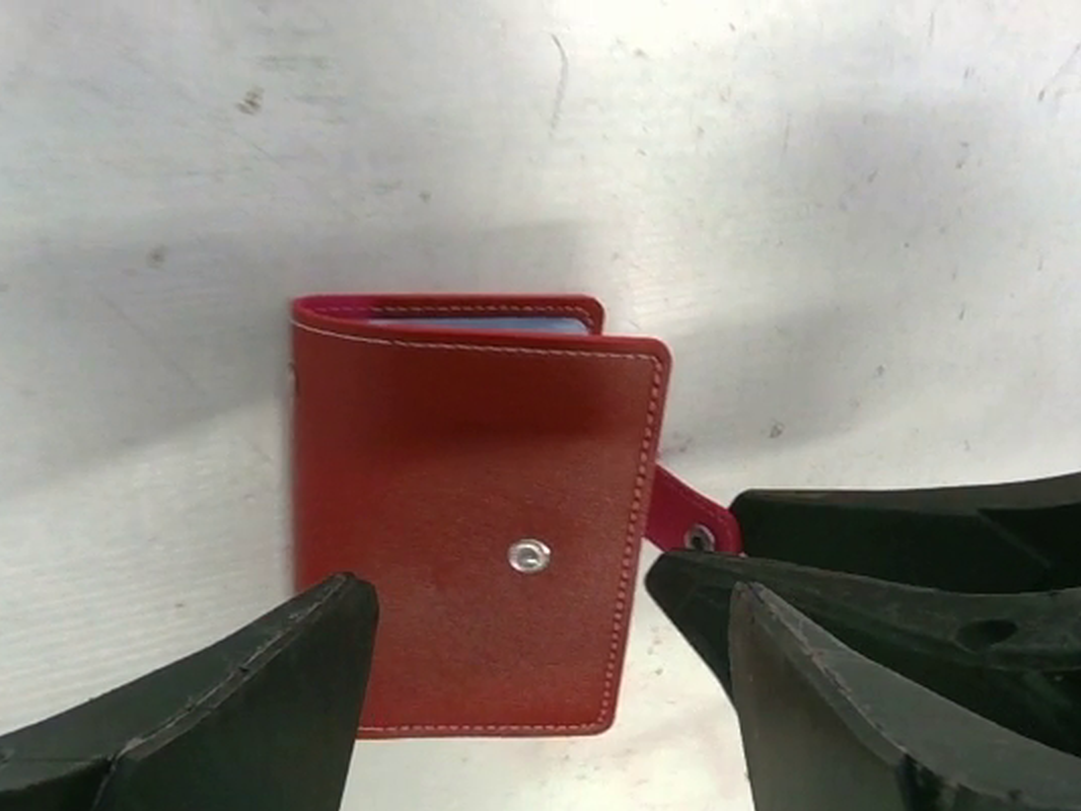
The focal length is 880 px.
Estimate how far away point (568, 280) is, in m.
0.213
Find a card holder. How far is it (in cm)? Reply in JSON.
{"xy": [477, 426], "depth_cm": 18.2}
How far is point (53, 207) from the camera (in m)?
0.153
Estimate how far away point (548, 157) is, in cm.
19.6
